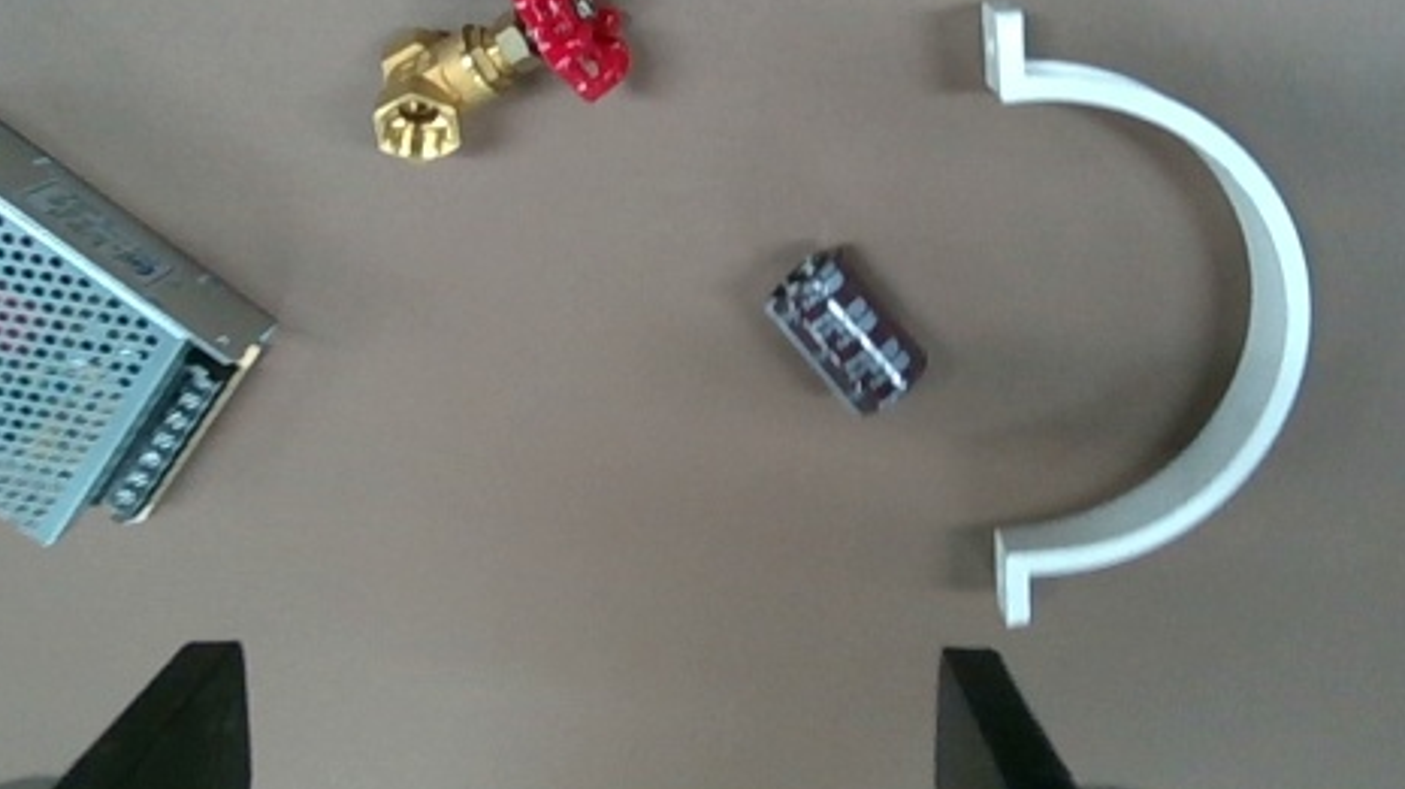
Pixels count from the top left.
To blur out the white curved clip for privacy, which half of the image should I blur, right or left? right
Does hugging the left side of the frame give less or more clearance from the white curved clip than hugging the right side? more
